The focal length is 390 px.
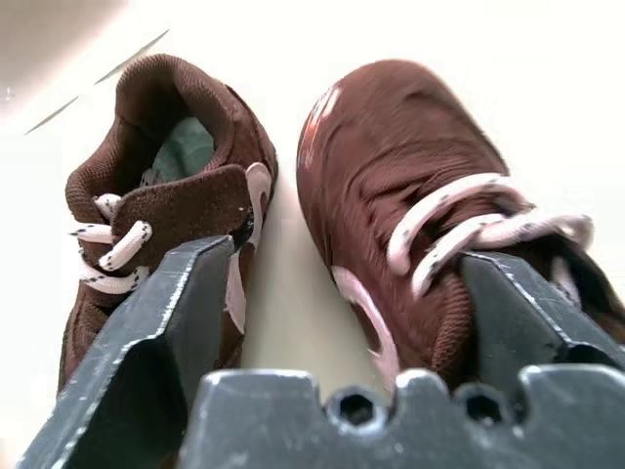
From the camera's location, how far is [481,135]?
0.119m

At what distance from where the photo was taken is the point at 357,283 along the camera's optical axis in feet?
0.377

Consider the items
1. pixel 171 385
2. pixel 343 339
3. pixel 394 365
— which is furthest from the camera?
pixel 343 339

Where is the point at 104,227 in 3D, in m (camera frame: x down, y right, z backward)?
(-0.002, -0.062, -0.117)

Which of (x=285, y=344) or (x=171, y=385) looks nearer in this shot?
(x=171, y=385)

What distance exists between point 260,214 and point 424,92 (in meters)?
0.072

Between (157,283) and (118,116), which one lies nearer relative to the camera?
(157,283)

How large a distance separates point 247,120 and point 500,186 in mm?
87

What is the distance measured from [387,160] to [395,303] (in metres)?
0.041

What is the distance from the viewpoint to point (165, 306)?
6.5 centimetres

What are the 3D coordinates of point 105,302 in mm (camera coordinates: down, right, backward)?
(21, -63, -119)

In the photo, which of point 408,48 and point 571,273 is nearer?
point 571,273

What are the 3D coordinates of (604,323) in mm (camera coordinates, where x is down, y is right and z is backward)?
(20, 65, -84)

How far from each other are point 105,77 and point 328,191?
6.42 inches

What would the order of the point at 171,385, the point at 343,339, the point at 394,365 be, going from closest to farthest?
the point at 171,385, the point at 394,365, the point at 343,339

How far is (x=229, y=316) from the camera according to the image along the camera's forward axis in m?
0.131

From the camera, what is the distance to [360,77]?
0.126 m

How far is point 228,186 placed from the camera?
0.123 m

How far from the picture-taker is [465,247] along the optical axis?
0.095 meters

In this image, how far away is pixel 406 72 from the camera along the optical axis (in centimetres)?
12.2

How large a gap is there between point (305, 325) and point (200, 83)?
98 mm

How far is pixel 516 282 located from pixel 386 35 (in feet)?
0.473

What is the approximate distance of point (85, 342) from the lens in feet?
0.386
